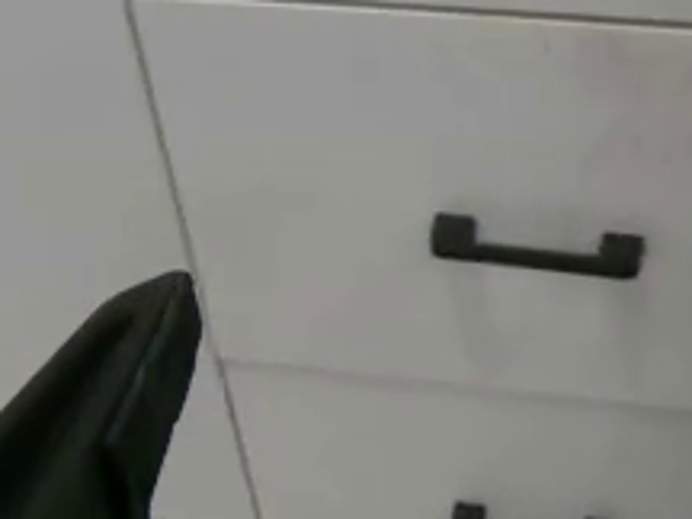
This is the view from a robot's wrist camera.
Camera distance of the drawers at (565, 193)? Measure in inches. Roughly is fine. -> 19 inches.
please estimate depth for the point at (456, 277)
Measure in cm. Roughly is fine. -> 52 centimetres.
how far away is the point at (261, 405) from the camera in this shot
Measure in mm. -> 617 millimetres.
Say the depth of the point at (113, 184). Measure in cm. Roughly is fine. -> 55 centimetres.
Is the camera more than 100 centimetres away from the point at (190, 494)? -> Nope.
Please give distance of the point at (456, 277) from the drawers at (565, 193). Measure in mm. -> 75 millimetres.
